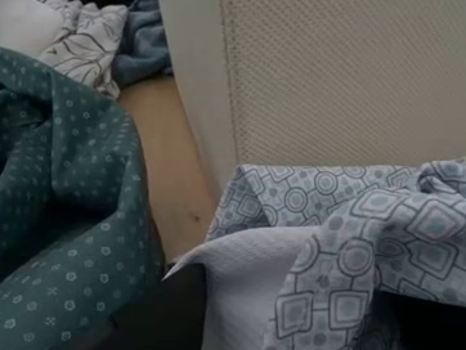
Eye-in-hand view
Prompt: Lateral alignment with the cloth at (4, 248): which direction should the gripper move? Answer in JSON.
Response: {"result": "left"}

Prompt: moving the gripper 4.7 centimeters forward: do the fingertips end up past the cloth at (4, 248)? Answer in JSON.
Response: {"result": false}

